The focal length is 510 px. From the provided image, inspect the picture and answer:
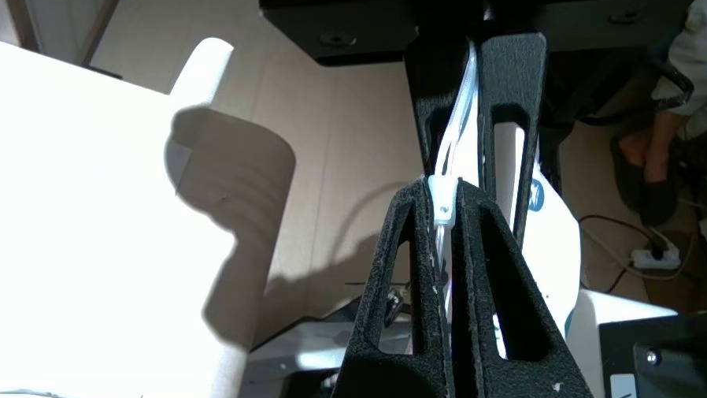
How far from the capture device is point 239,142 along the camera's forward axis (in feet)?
1.23

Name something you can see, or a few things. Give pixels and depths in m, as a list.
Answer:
- strip (445, 202): 0.110 m

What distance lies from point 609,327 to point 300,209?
3.437 ft

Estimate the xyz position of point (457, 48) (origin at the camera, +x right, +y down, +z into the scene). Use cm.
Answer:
(2.7, -3.8, 12.9)

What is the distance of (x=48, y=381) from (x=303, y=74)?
123.8 centimetres

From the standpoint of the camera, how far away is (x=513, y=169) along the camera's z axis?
129mm

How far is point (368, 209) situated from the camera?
1.32 m

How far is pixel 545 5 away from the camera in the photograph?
125mm

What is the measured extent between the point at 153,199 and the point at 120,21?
1144 mm

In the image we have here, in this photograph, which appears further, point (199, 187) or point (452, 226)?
point (199, 187)

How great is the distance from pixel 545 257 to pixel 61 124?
0.31m

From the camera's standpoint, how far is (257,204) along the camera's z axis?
1.183ft

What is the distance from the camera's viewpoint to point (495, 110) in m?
0.13

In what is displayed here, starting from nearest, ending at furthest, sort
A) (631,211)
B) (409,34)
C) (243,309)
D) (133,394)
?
1. (409,34)
2. (133,394)
3. (243,309)
4. (631,211)

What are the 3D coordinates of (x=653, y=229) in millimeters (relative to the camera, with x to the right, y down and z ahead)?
(975, 99, 1576)

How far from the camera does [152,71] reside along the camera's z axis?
4.164 ft

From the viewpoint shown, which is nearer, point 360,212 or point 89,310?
point 89,310

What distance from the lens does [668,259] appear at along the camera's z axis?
145.9cm
